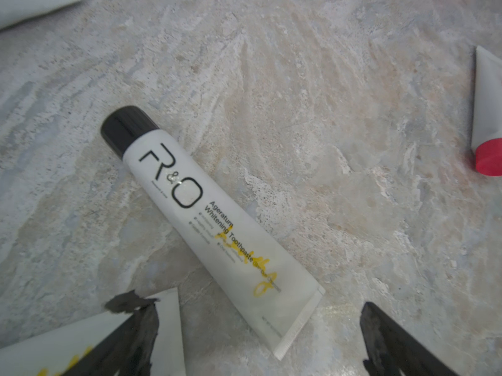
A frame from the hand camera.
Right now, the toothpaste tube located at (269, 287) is 0.016 metres from the gripper tips.
